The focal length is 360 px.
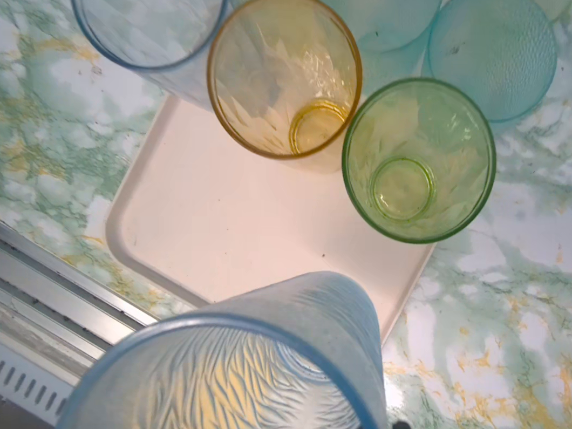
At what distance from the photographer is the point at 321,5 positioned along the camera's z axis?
7.89 inches

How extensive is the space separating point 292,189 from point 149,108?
0.494ft

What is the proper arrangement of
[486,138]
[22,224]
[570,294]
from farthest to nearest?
1. [22,224]
2. [570,294]
3. [486,138]

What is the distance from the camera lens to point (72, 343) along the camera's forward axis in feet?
1.274

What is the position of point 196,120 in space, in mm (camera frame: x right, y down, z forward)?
(-75, -80, 366)

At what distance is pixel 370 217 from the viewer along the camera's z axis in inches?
7.64

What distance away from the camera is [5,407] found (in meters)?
0.398

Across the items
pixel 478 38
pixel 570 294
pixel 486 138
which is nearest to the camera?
pixel 486 138

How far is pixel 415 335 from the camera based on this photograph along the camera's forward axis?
1.026ft

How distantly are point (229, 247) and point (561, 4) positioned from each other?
31.9cm

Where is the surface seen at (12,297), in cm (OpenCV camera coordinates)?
(-24.2, 7.3, 40.4)

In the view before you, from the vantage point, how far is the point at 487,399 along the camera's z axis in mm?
294

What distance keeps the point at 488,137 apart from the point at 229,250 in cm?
24.7

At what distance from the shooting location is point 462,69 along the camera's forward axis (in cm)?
20.3

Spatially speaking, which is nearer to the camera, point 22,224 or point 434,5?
point 434,5

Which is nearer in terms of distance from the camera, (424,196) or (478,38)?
(478,38)

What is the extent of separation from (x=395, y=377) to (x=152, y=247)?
251mm

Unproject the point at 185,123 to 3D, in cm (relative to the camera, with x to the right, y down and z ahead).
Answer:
(-8.5, -7.7, 36.8)

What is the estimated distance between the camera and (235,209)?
13.98 inches

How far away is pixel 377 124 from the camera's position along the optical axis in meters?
0.223

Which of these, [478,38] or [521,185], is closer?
[478,38]

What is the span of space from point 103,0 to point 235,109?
0.284 feet

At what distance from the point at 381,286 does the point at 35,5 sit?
0.399 metres
